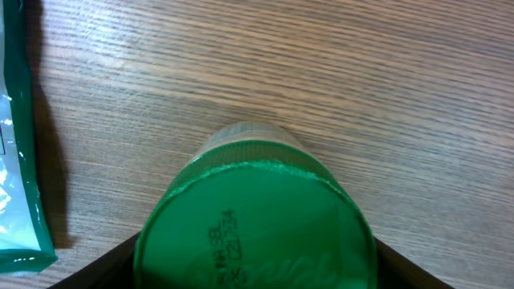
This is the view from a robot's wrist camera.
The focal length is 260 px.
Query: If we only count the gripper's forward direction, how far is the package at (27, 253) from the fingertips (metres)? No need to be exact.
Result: The package at (27, 253) is 0.04 metres ahead.
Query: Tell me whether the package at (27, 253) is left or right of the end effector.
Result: Left, I think.
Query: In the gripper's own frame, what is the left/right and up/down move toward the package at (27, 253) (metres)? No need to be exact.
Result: Go 0.13 metres left and 0.05 metres down.
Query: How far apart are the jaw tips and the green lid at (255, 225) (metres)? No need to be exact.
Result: 0.03 metres from the fingertips.
